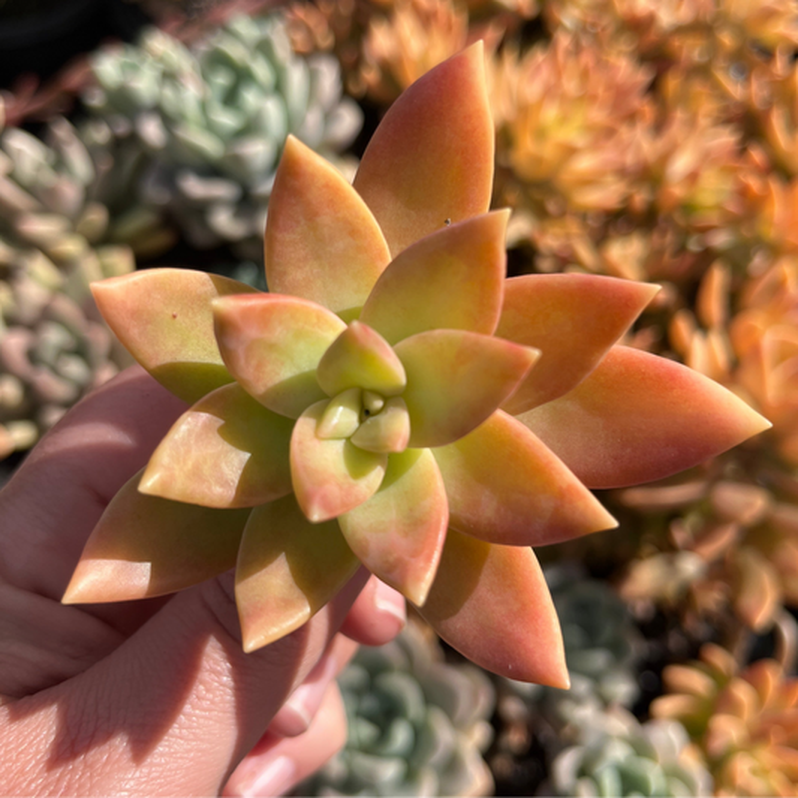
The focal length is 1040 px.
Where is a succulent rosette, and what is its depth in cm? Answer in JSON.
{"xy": [394, 399], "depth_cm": 16.7}
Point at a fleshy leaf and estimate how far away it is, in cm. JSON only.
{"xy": [641, 421], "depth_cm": 16.7}
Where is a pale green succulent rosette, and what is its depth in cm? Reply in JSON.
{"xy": [219, 120], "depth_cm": 31.7}
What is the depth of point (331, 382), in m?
0.166
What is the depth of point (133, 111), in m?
0.335
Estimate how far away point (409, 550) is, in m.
0.155
